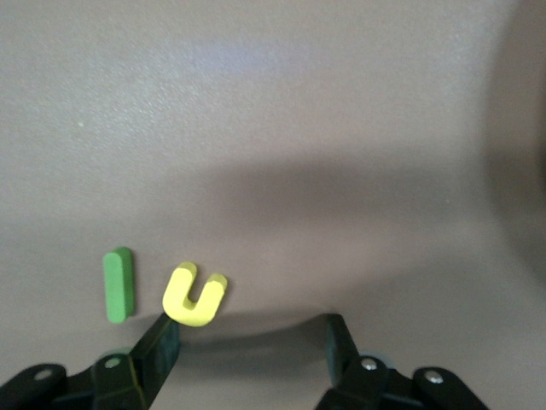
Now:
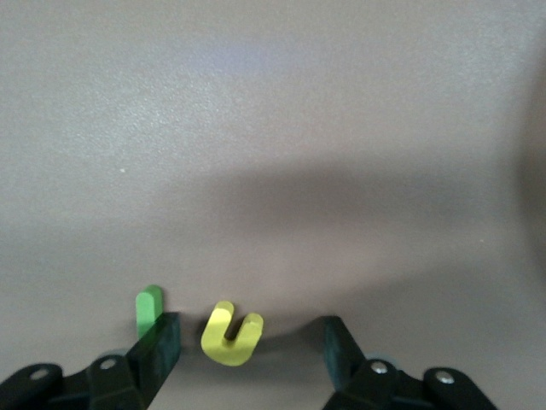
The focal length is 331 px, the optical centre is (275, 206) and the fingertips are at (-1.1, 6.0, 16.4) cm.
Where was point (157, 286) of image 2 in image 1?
[127, 248]
